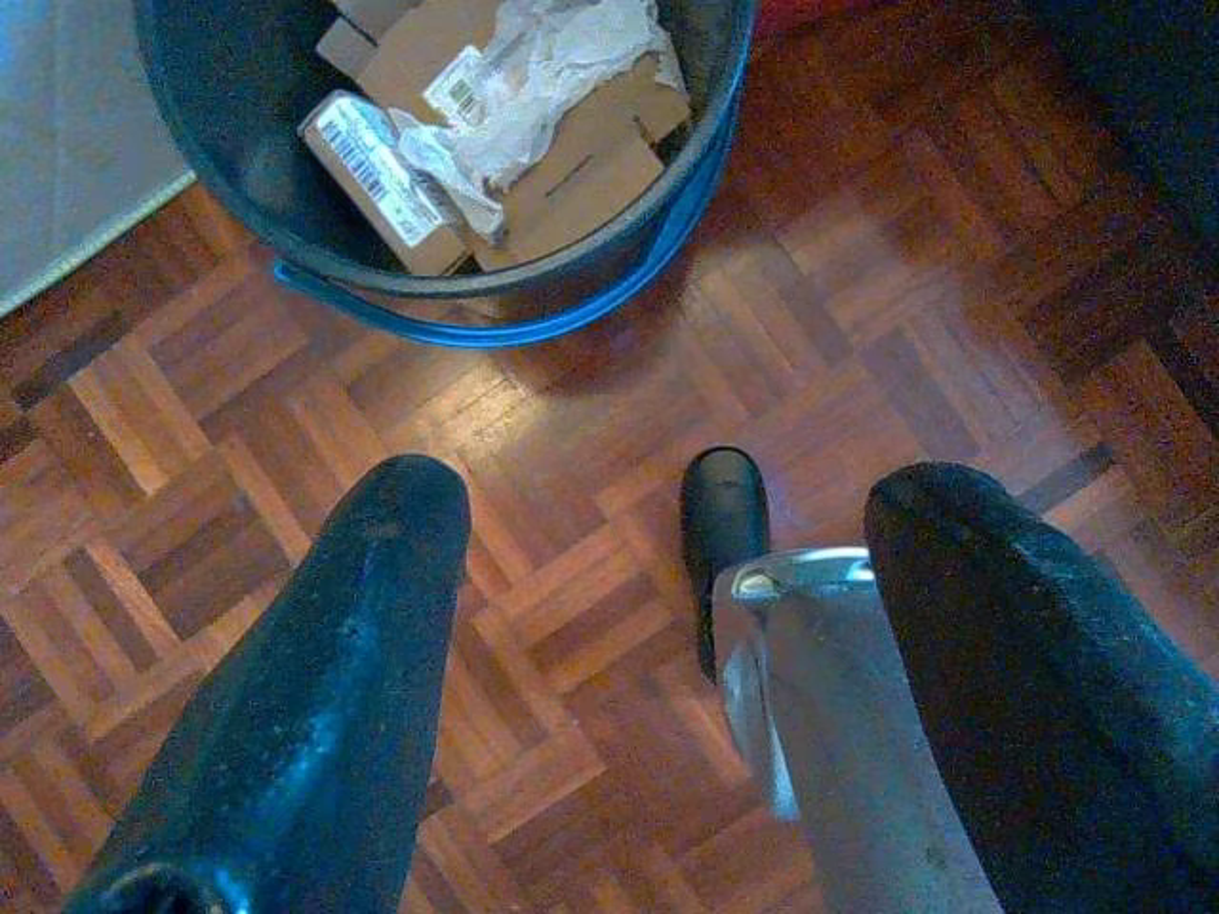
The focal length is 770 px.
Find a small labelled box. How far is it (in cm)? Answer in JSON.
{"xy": [383, 172], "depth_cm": 46.8}
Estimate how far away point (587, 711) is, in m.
0.642
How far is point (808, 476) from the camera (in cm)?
62.3
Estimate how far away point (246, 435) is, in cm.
65.4
